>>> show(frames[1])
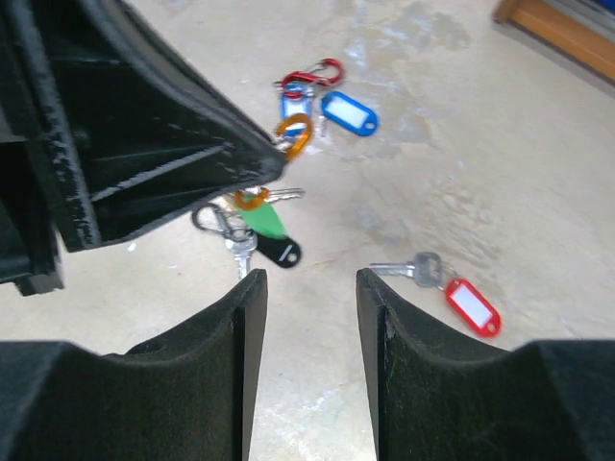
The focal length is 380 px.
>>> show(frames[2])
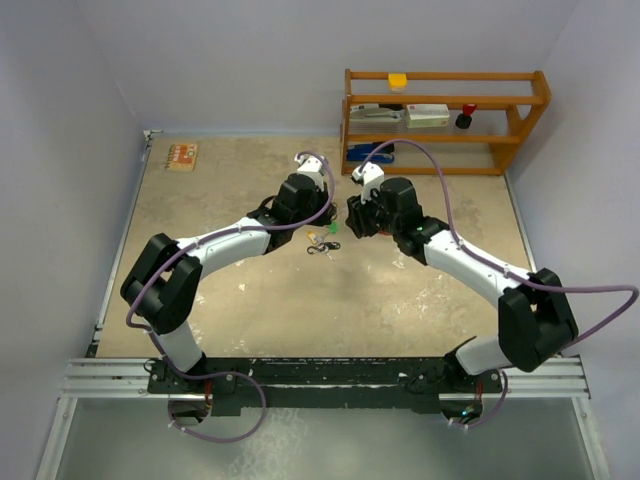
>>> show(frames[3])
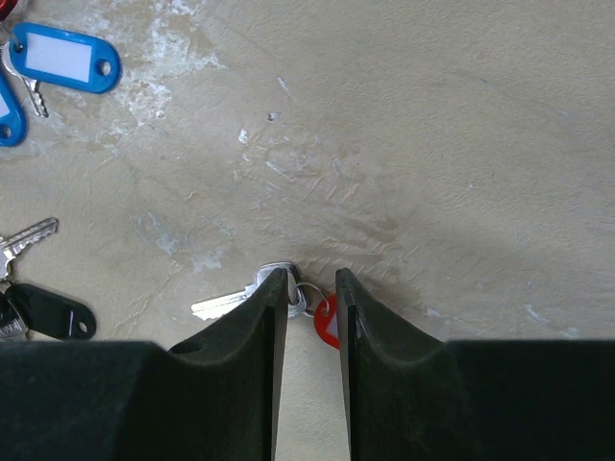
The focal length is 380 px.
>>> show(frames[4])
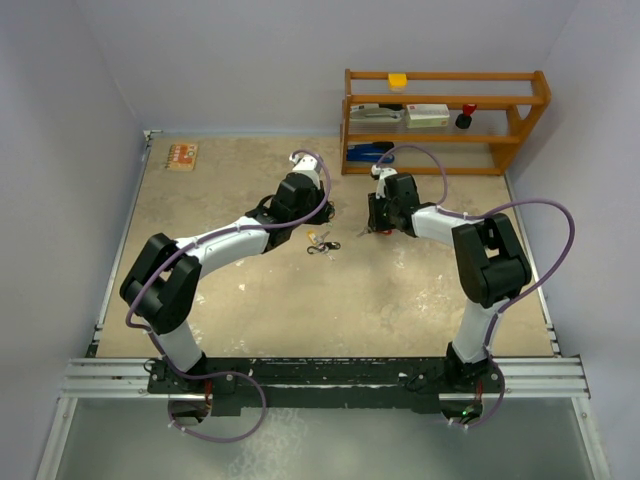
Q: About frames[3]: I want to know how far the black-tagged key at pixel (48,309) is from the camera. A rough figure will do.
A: Maybe 0.18 m.
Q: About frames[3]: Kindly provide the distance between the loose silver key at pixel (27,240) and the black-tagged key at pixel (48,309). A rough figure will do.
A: Approximately 0.03 m.
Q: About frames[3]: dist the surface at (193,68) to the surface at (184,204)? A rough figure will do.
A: It's about 0.06 m.
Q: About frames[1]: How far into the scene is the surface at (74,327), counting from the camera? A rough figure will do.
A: About 0.29 m.
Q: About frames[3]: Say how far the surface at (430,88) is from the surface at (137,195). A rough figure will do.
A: They're about 0.13 m apart.
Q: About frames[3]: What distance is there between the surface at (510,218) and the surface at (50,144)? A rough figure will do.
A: My estimate is 0.20 m.
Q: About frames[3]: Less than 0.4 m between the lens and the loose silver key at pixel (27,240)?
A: yes
